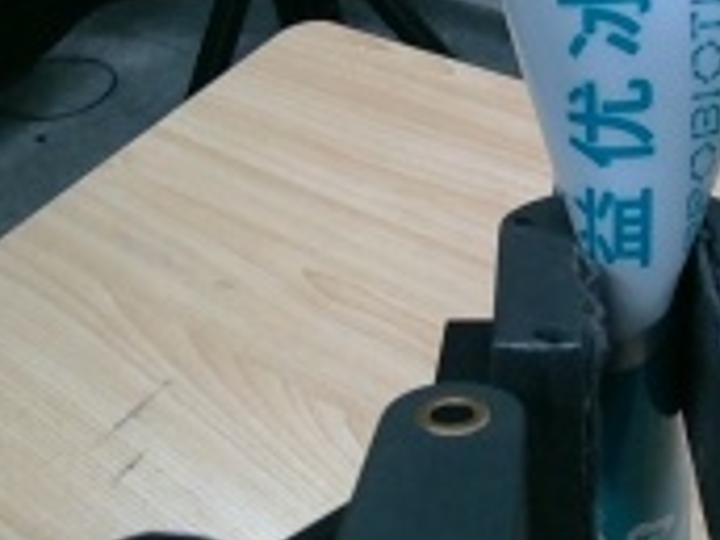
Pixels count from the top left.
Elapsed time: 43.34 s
### distance from camera to the tube at pixel column 650, row 27 in inches?
Roughly 2.7 in.

### What is the distance between the camera and the spot at pixel column 483, row 14 in inches?
Roughly 66.2 in.

### Which one is more in the foreground, the spot at pixel column 140, row 378 or the spot at pixel column 127, row 52?
The spot at pixel column 140, row 378.

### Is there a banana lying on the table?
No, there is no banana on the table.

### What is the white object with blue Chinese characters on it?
It looks like a squeeze tube, perhaps of toothpaste.

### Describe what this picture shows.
A dark gripper holds a white tube with blue lettering beside a light wood-grain tabletop, with a grey floor and dark legs in the background.

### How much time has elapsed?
The elapsed time is 43.34 s.

